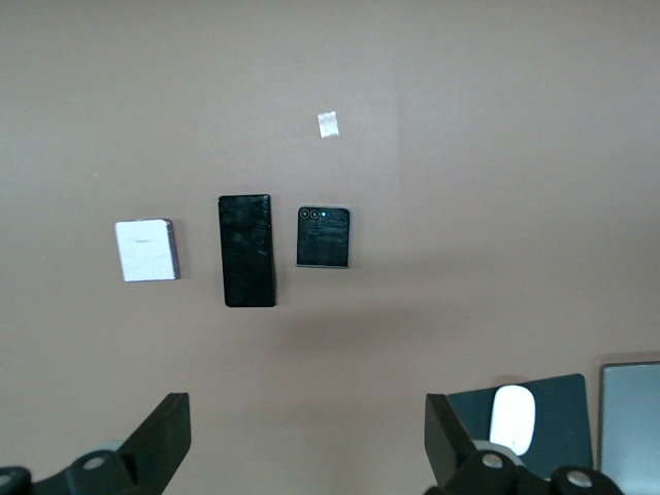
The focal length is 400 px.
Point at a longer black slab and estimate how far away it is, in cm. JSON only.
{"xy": [248, 251], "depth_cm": 55.3}
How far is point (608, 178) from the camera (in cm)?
52.7
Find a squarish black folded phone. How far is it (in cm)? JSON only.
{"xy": [323, 235], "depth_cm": 55.0}
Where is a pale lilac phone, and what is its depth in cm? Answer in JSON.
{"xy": [144, 251], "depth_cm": 54.9}
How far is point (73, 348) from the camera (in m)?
0.594
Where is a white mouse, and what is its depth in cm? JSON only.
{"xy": [513, 416], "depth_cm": 57.6}
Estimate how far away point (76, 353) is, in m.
0.596
